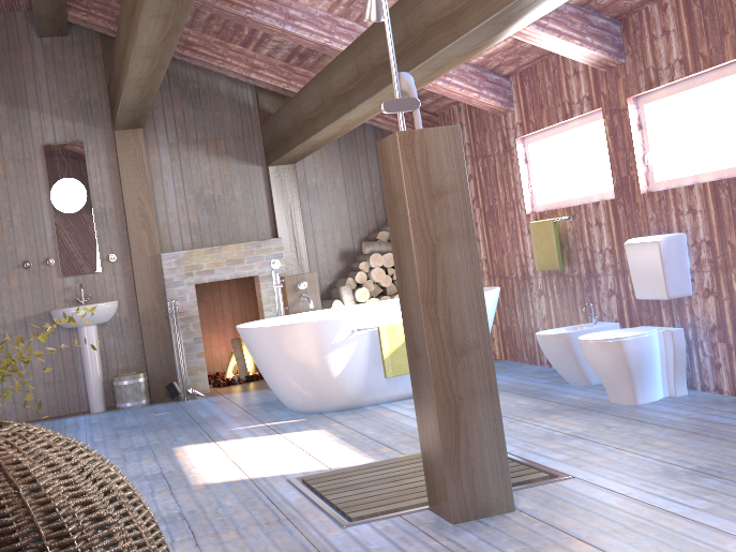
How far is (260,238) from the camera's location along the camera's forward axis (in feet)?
29.2

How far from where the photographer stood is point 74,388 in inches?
330

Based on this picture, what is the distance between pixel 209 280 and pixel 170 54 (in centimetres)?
304

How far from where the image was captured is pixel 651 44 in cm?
547

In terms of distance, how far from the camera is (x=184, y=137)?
28.6 ft

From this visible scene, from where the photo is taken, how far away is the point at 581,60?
5.88 meters

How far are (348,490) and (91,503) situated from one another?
2.28m

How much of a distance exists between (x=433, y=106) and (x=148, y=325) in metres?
3.22

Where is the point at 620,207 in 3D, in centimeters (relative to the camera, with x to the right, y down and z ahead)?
(158, -43, 603)

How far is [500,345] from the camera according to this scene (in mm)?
8098

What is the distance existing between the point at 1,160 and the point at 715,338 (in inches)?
239

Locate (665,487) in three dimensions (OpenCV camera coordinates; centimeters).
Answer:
(113, 80, 372)

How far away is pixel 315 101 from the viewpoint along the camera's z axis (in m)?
6.98

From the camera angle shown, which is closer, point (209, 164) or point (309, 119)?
point (309, 119)

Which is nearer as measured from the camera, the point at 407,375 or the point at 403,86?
the point at 403,86

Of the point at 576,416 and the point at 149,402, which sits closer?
the point at 576,416

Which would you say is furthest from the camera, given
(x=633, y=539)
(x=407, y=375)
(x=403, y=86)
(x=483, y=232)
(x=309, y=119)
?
(x=483, y=232)

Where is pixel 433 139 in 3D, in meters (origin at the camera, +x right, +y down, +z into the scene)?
(0.25, -0.51, 3.58)

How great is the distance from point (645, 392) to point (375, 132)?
4631 mm

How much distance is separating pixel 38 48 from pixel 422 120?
11.6ft

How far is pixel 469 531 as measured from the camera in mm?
3480

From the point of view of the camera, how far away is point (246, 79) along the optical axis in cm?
833

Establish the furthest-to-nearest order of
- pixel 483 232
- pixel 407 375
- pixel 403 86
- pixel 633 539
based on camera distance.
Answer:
pixel 483 232 → pixel 407 375 → pixel 403 86 → pixel 633 539
